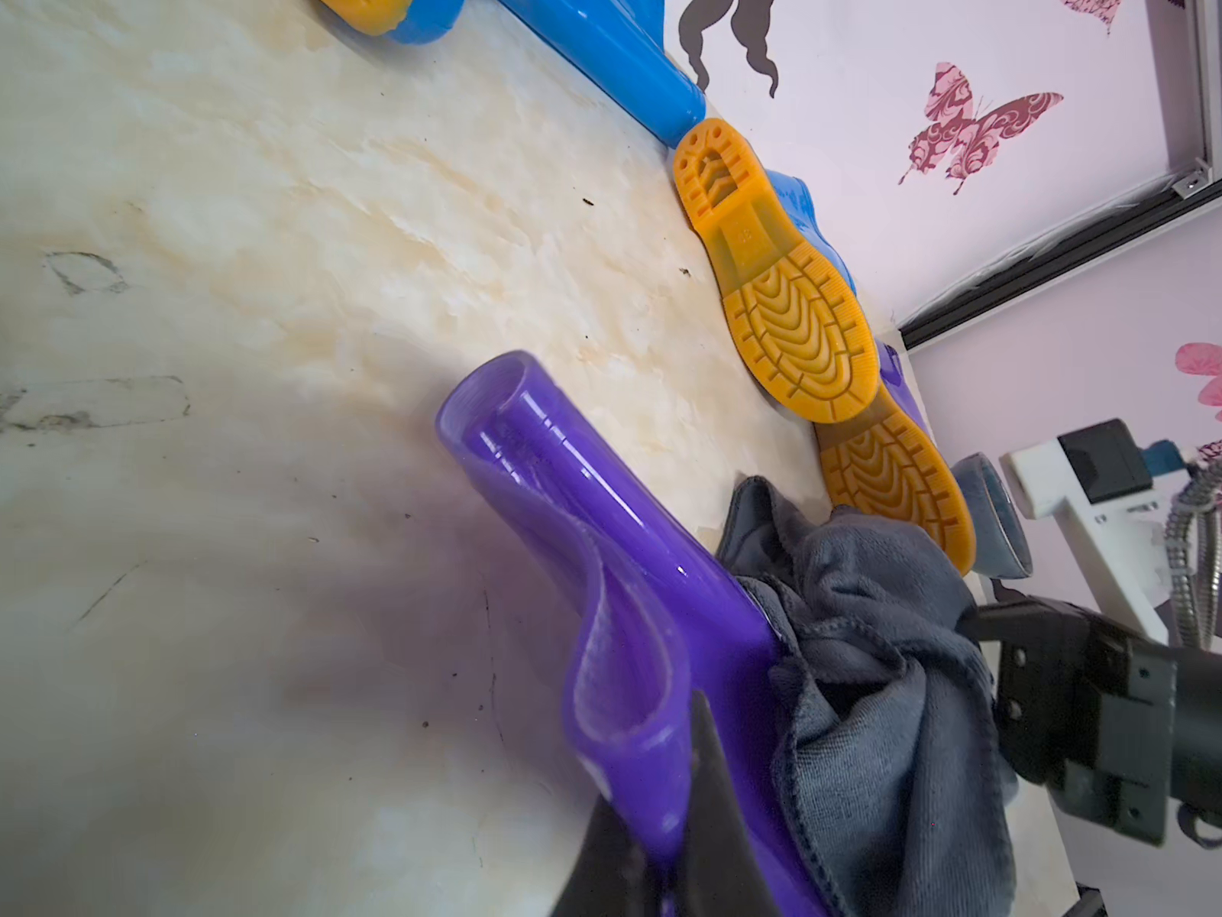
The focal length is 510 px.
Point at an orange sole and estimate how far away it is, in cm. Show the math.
Position in the image: (794, 313)
Edge pixels: (694, 129), (846, 419)
Size in the image = sqrt((846 - 694)^2 + (419 - 129)^2) = 327 px
Actual size ≈ 23.7 cm
Depth = focal length * actual size / size in the image = 510 * 23.7 / 327 = 37.0 cm
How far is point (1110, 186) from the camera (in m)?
0.740
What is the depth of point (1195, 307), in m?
0.660
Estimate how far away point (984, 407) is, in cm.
81.3
